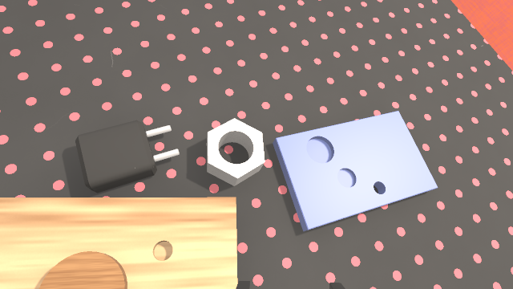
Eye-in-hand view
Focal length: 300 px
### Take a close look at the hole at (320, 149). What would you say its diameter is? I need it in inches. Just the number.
1

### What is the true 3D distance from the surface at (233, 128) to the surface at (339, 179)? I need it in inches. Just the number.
3

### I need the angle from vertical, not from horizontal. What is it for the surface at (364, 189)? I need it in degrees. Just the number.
90

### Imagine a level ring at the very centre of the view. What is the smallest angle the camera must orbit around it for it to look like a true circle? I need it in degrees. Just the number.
25

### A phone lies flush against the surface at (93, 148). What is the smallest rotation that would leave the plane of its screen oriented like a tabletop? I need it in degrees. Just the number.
0

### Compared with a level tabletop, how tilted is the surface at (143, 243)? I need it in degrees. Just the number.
0

